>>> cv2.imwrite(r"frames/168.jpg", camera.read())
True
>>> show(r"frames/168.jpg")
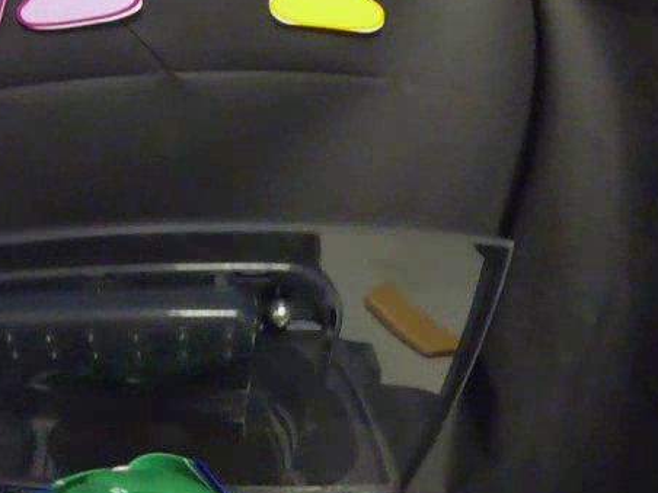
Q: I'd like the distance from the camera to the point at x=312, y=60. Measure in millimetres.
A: Depth: 623 mm.
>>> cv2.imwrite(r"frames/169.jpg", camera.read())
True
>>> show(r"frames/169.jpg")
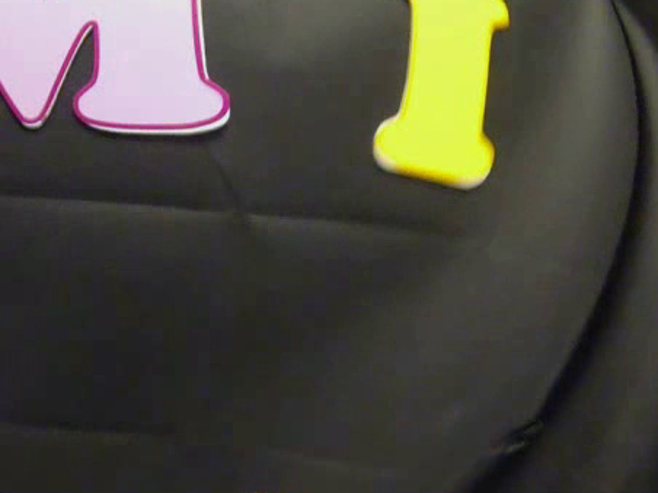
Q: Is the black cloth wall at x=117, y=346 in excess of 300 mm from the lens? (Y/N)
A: Y
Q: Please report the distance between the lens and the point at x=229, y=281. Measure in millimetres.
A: Estimated at 539 mm.
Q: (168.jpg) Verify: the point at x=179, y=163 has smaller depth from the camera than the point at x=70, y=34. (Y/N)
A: N
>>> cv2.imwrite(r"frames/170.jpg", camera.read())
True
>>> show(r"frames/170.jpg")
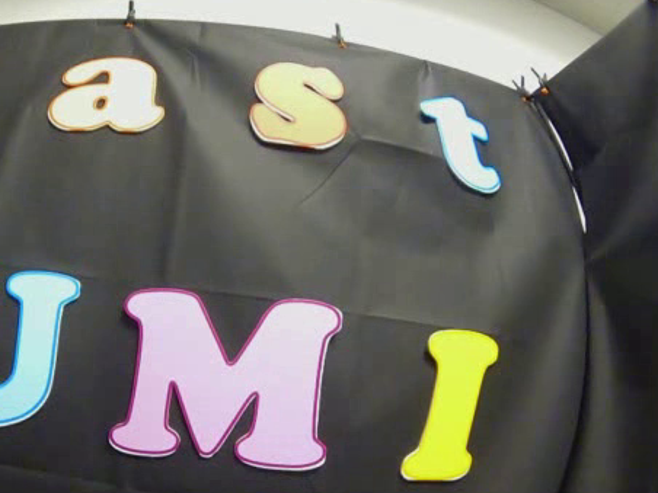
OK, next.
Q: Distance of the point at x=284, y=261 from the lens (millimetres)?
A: About 807 mm from the camera.
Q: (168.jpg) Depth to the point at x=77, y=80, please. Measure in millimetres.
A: That's 510 mm.
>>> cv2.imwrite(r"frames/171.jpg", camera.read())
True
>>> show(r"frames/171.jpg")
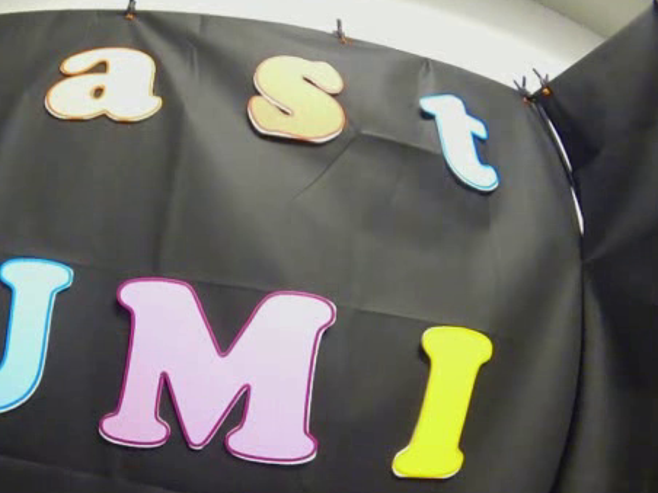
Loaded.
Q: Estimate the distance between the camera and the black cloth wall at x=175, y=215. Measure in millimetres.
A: 762 mm from the camera.
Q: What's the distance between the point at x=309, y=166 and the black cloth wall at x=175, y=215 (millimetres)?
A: Best guess: 281 mm.
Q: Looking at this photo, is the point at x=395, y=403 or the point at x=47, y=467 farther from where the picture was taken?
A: The point at x=395, y=403, by depth.
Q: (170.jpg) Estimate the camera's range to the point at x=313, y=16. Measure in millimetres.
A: About 1106 mm from the camera.
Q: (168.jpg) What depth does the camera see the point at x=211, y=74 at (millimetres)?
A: Estimated at 580 mm.
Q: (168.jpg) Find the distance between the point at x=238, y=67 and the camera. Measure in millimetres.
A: The point at x=238, y=67 sits about 588 mm away.
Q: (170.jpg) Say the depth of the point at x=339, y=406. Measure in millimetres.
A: The point at x=339, y=406 sits about 749 mm away.
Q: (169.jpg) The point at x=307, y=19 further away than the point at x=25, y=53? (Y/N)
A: Y
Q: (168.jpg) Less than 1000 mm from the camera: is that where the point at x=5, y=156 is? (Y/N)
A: Y
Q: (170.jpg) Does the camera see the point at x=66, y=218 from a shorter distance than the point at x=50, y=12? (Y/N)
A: Y
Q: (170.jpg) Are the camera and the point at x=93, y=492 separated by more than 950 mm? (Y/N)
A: N
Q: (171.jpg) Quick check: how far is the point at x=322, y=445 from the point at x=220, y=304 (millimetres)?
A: They're about 320 mm apart.
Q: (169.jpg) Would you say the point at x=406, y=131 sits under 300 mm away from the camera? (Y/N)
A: N
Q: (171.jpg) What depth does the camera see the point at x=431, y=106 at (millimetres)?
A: About 1087 mm from the camera.
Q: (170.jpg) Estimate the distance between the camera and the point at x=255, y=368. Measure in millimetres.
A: It's about 723 mm away.
